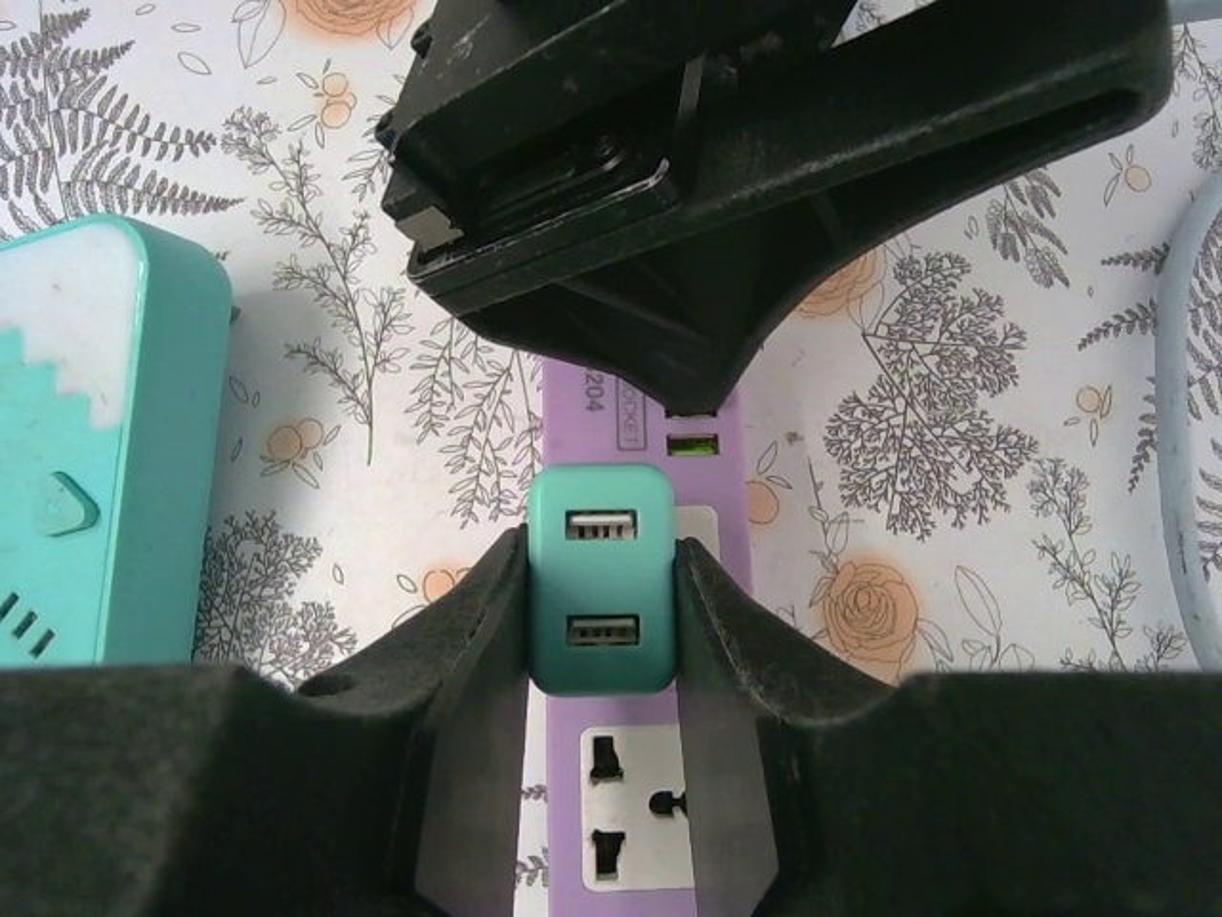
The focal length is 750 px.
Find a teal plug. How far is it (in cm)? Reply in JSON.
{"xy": [600, 535], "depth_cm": 13.0}
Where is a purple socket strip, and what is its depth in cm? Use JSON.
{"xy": [596, 419], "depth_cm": 17.8}
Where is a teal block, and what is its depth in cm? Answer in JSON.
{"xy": [107, 459], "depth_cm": 17.2}
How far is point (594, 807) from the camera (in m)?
0.167
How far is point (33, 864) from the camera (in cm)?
3.0
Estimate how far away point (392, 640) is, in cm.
9.1
